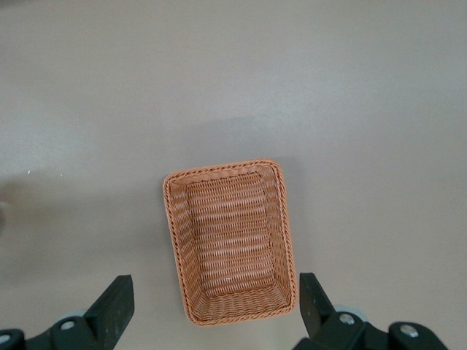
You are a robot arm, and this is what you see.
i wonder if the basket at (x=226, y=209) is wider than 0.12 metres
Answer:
yes
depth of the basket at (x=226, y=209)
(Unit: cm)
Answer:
62.0 centimetres, roughly.
